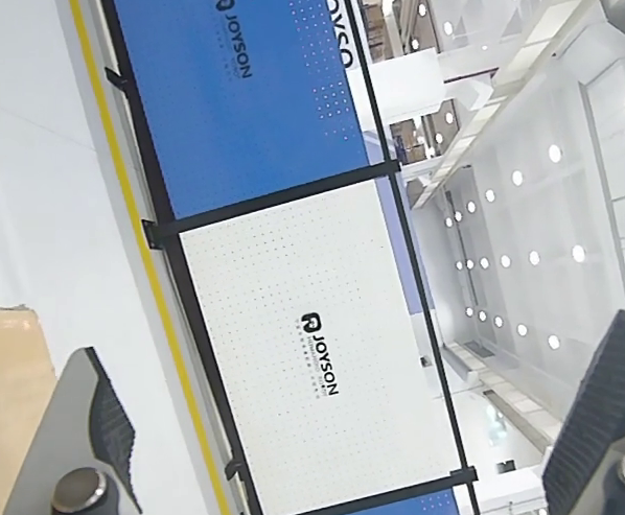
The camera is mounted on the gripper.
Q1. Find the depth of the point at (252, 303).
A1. about 2349 mm

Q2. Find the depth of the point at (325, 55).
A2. about 2345 mm

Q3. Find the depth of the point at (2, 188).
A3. about 1463 mm

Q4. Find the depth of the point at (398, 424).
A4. about 2237 mm

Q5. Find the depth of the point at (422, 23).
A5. about 7354 mm

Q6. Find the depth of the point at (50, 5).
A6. about 1991 mm

